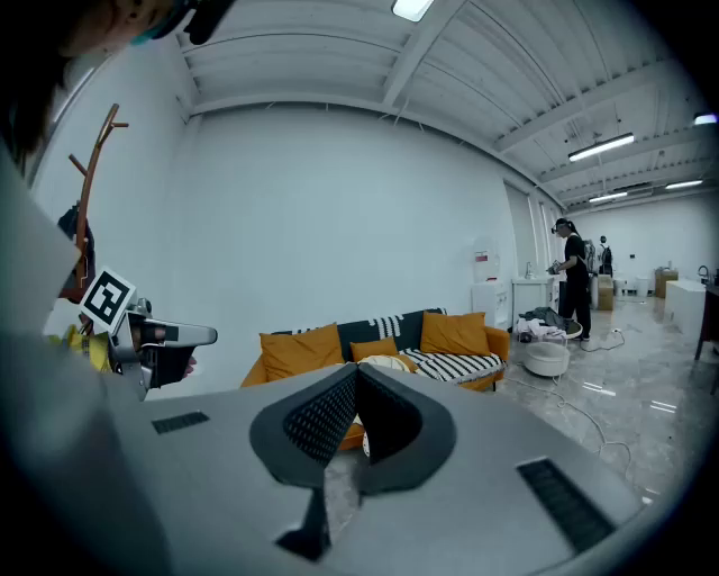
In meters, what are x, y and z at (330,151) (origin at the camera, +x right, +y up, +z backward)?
(-0.273, 1.174, -1.275)

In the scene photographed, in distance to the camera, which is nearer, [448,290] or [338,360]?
[338,360]

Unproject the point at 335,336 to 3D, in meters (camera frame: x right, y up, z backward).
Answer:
(-0.180, -0.366, -1.122)

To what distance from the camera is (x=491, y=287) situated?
1.45 m

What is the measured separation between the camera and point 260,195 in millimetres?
1110

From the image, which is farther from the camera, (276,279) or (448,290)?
(448,290)

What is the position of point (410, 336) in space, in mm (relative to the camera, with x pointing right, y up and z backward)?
(406, -444, -1341)

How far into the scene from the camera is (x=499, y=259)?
144.7cm

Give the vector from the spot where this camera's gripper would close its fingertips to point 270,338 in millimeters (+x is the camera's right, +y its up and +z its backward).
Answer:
(-538, -273, -809)

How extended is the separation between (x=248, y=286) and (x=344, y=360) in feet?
2.85

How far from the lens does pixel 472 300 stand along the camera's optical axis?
166.4 centimetres

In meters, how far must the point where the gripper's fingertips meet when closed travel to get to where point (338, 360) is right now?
1.04

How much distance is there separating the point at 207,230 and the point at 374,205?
1.36 meters

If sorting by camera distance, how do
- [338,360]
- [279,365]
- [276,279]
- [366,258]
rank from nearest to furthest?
[279,365], [338,360], [276,279], [366,258]

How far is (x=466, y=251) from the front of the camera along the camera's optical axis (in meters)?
1.67

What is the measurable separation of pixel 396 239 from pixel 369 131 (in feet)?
3.89

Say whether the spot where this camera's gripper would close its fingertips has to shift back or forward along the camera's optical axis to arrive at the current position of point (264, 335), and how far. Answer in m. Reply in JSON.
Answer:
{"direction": "forward", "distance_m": 0.804}

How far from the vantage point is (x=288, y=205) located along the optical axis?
1177mm

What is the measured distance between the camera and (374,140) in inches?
55.02

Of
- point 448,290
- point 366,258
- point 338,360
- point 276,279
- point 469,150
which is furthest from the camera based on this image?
point 469,150

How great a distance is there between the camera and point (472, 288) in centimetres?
166.8

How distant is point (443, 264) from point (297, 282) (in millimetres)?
1342

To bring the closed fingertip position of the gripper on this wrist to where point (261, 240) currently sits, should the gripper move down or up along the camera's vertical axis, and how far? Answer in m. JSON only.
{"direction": "up", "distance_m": 0.369}

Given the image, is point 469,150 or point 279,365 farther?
point 469,150

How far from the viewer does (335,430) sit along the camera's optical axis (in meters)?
0.08

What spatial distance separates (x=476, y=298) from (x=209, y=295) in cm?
242.1

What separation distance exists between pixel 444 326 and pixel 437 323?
6.3 centimetres
